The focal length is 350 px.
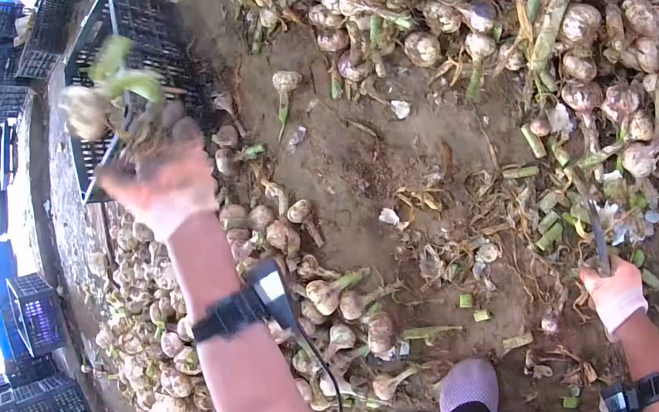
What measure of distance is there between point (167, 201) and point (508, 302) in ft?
1.50

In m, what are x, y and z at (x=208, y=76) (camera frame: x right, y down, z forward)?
(-0.282, -0.286, 0.715)

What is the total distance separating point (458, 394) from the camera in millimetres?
443

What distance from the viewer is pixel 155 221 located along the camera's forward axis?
1.036 ft

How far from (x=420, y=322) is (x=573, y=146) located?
353 millimetres

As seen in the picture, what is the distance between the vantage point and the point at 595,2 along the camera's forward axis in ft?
0.84

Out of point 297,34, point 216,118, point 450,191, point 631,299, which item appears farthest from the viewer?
point 216,118

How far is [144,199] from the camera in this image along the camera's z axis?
0.31 metres

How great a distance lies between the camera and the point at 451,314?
48.9 cm

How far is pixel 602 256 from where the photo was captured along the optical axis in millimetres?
330

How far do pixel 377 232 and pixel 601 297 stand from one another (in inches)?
13.53

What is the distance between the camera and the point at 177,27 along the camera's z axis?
74.9 centimetres

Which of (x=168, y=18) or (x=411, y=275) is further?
(x=168, y=18)

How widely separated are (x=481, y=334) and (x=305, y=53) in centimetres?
55.7

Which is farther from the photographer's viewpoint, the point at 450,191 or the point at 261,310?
the point at 450,191

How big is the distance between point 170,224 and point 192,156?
7.5 cm

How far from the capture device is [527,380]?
0.43m

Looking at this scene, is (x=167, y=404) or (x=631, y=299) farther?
(x=167, y=404)

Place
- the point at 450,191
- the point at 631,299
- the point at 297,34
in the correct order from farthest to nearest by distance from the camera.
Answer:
the point at 297,34 > the point at 450,191 > the point at 631,299

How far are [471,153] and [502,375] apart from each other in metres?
0.34

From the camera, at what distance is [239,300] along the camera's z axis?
0.32 m

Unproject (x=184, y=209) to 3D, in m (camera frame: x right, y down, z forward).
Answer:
(-0.144, 0.003, 0.325)

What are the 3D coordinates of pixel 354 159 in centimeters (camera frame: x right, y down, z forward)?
(3.8, -7.4, 55.3)
